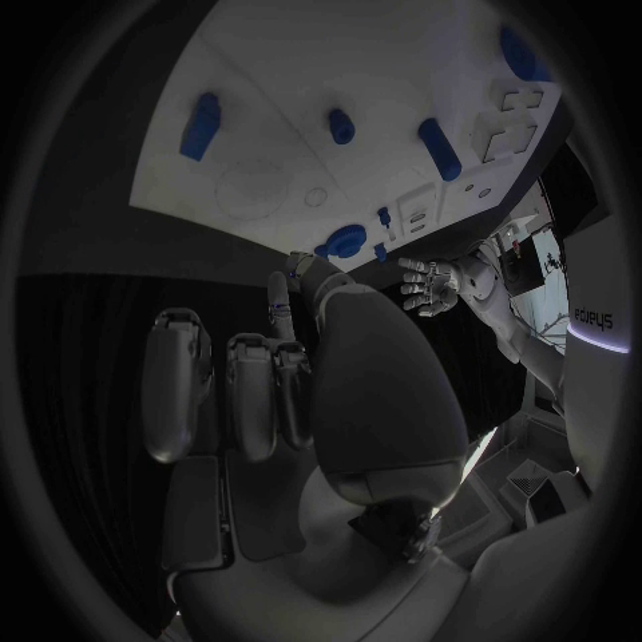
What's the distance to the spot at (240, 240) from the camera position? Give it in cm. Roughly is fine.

The spot at (240, 240) sits about 20 cm away.

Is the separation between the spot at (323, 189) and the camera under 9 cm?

No

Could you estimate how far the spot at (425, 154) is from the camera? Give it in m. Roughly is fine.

0.11 m from the camera.

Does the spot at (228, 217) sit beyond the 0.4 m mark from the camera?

No

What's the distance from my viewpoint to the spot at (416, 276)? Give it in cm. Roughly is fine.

The depth is 38 cm.

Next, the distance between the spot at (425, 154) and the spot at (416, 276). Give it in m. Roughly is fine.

That's roughly 0.30 m.

